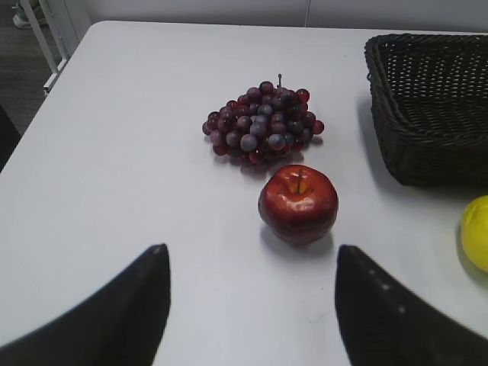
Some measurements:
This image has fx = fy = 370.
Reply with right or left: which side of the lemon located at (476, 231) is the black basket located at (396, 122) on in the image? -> left
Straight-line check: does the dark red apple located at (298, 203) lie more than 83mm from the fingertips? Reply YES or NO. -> YES.
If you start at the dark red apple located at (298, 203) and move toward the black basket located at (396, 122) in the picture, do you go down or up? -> up
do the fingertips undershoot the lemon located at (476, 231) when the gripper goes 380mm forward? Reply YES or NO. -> NO.
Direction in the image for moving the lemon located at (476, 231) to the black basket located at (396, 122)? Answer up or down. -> up
